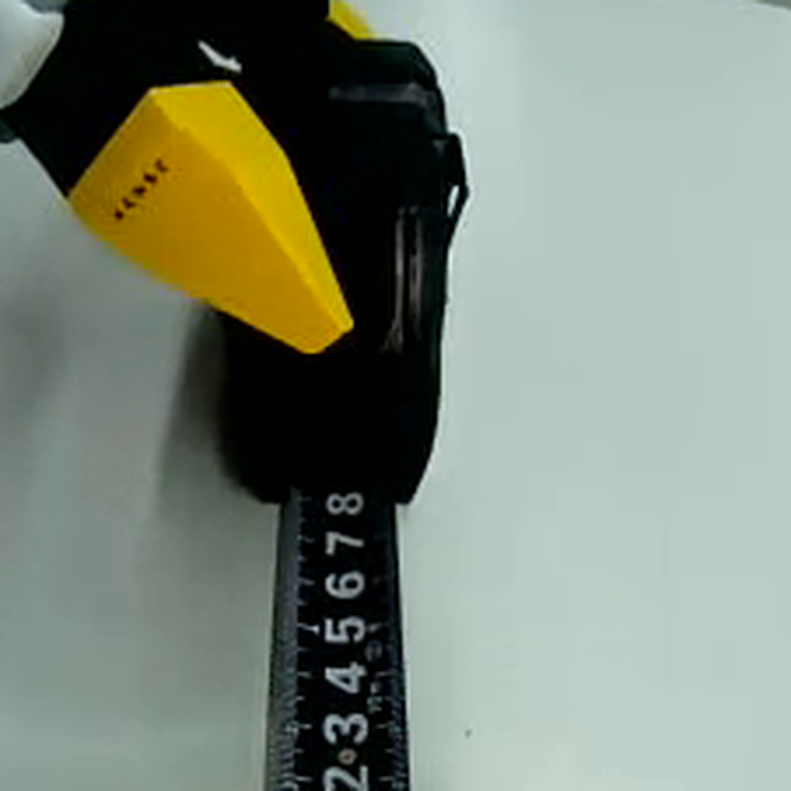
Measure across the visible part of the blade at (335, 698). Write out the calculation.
Real span: about 2.2 cm
Opposite edges: (278, 698), (404, 698)
Span in pixels = 404 - 278 = 126 px
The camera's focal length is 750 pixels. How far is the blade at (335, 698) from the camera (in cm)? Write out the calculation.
Depth = focal length * real span / span in pixels = 750 * 2.2 / 126 = 13.1 cm
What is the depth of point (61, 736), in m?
0.141
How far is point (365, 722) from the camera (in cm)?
12.5
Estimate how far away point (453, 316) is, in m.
0.203
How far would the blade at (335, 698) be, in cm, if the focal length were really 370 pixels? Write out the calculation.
Depth = focal length * real span / span in pixels = 370 * 2.2 / 126 = 6.5 cm
